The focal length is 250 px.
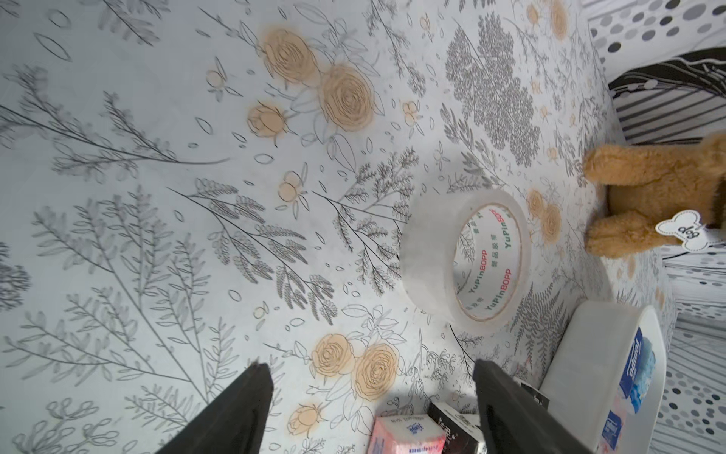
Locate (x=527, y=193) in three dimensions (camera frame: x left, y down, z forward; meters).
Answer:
(-0.175, -0.036, 0.280)

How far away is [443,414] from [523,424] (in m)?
0.17

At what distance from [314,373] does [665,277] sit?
800 mm

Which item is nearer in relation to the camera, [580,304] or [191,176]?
[191,176]

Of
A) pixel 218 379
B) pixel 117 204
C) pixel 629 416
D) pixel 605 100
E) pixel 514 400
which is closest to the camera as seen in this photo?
pixel 514 400

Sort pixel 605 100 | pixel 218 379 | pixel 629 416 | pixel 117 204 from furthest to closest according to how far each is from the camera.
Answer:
pixel 605 100
pixel 629 416
pixel 218 379
pixel 117 204

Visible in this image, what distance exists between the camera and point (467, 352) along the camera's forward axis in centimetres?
24.0

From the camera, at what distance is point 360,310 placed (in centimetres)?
18.1

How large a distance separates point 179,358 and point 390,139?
176 mm

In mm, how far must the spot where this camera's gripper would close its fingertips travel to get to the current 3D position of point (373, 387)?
111

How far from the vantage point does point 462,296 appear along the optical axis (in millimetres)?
224

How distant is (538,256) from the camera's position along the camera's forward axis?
29.6 cm

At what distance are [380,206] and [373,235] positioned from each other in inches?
0.81

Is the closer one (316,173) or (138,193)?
(138,193)

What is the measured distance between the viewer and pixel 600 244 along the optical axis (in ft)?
1.11

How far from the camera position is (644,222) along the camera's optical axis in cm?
31.7

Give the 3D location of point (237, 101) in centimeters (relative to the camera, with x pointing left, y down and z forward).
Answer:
(7.0, -6.4, 13.8)

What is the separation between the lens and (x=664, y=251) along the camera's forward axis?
1.762 ft

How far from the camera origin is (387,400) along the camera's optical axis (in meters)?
0.20

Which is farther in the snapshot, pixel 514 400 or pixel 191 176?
pixel 191 176

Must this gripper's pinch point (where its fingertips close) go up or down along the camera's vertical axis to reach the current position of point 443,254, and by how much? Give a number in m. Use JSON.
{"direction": "up", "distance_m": 0.036}

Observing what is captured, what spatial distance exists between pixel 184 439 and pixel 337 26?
0.20 metres

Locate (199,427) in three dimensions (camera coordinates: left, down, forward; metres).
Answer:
(0.042, 0.047, 0.064)

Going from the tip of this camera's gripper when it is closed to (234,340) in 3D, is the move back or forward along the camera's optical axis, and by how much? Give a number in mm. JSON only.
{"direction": "forward", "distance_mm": 46}

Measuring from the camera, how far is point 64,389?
11.0 cm

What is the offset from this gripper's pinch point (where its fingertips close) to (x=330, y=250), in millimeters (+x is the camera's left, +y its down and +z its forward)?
(24, -37, 73)

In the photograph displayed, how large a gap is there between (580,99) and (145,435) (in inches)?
19.78
